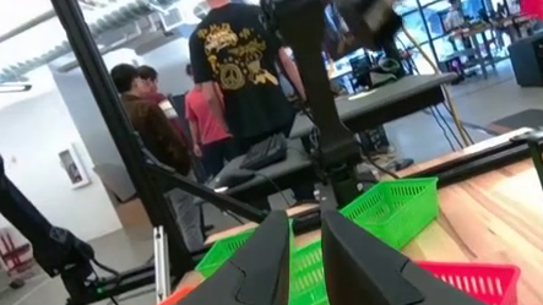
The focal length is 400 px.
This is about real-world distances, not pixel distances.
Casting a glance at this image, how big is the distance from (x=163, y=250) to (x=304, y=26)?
0.482 m

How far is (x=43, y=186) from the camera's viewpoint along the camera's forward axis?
14.465 feet

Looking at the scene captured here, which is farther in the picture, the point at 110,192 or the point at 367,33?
the point at 110,192

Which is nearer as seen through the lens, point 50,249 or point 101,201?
point 50,249

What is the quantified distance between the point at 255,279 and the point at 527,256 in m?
0.482

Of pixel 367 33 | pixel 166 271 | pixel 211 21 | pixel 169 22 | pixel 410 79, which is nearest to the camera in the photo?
pixel 367 33

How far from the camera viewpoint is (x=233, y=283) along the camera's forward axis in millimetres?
64

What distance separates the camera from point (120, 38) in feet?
14.060

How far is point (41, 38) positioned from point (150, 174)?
426.3cm

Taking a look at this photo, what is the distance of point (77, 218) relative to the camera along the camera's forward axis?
4.446 meters

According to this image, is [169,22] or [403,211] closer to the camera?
[403,211]

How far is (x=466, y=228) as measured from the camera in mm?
548

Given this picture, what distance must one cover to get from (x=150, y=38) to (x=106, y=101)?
3.839 m

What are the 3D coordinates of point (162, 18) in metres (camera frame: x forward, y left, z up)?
(4.254, 1.162, 1.422)

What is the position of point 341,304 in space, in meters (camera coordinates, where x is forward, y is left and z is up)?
(0.087, -0.015, -0.033)

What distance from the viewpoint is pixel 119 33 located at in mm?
4277

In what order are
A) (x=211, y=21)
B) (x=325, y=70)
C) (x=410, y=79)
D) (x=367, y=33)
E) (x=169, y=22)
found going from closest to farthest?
(x=367, y=33) < (x=325, y=70) < (x=410, y=79) < (x=211, y=21) < (x=169, y=22)

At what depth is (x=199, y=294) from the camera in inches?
2.42

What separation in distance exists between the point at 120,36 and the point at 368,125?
3932 millimetres

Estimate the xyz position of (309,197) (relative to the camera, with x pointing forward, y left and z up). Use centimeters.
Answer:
(110.5, -10.5, -12.6)

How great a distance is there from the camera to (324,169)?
2.357 ft

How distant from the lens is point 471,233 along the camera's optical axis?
532mm
